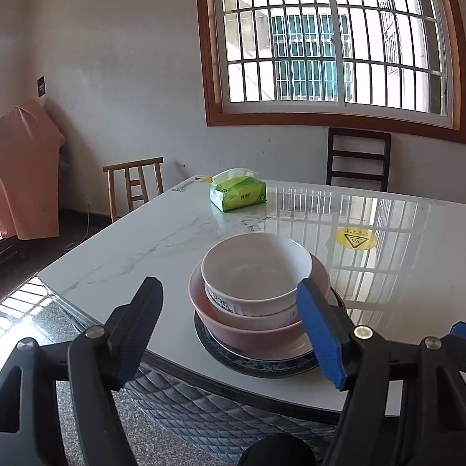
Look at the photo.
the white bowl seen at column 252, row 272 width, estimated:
11.2 centimetres
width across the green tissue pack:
14.8 centimetres
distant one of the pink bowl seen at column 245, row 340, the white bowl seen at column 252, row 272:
The white bowl
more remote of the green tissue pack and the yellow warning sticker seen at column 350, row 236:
The green tissue pack
